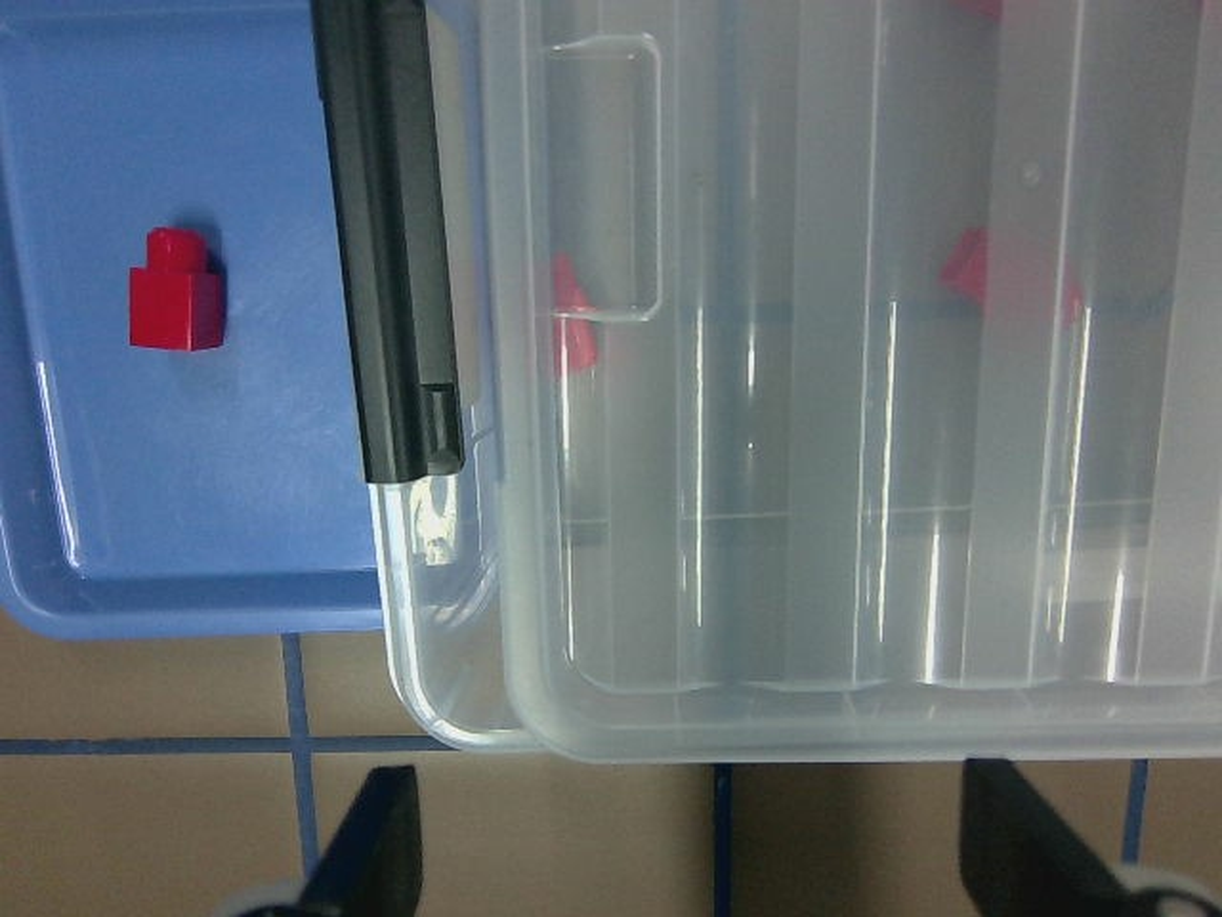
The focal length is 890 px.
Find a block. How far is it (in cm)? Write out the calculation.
Location: (176, 297)
Edge pixels: (177, 226), (177, 350)
Size in pixels = 350 - 226 = 124 px
Actual size ≈ 6.0 cm
Depth = focal length · actual size / size in pixels = 890 · 6.0 / 124 = 43.1 cm
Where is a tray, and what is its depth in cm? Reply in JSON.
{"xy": [172, 535], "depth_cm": 47.1}
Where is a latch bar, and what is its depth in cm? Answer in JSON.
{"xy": [392, 249], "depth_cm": 27.5}
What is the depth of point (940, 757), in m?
0.30
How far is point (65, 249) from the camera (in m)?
0.44
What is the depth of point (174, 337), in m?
0.42
